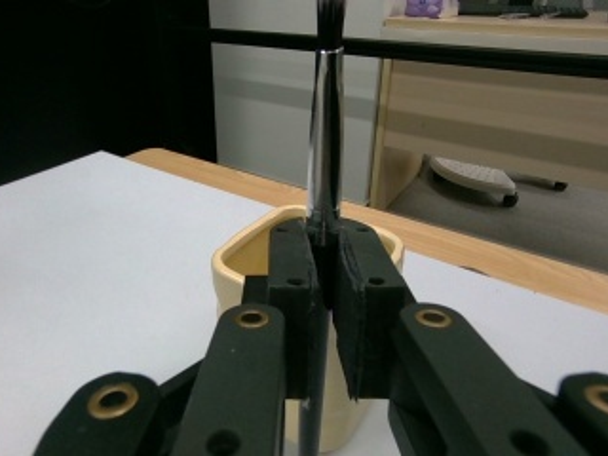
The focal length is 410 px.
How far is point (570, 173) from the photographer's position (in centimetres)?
125.2

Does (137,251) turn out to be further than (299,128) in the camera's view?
No

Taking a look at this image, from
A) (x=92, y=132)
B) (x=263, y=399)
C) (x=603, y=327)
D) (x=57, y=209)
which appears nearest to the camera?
(x=263, y=399)

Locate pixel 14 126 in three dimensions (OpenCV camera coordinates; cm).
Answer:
(-86.1, -30.2, 117.6)

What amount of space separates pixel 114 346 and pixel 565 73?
0.986 m

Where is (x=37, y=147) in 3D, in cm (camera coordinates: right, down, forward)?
(-83.6, -25.3, 124.5)

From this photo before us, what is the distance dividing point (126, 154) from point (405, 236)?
1.344m

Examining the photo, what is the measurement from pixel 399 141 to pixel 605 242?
0.874 m

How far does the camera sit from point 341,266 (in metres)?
0.092

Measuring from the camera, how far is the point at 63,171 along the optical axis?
0.558 meters

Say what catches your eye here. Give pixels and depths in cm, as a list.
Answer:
- cup [249,265]: 23.1 cm
- barrel [323,114]: 9.0 cm

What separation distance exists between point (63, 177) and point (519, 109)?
1.221 m

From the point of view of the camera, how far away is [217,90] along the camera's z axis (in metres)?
1.749

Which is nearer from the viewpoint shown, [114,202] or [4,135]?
[114,202]

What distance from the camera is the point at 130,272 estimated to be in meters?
0.368

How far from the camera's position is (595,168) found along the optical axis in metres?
1.209

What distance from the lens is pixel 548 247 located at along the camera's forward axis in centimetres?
155.6

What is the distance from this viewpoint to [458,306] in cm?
33.8
